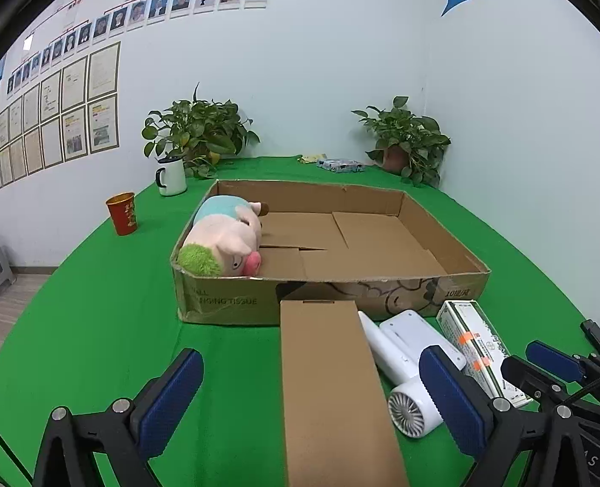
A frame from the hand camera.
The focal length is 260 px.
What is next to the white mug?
A leafy potted plant
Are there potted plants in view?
Yes, there are two leafy potted plants.
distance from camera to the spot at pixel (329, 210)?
633 mm
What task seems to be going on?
The robot seems to be sorting or packing items into a container on the table.
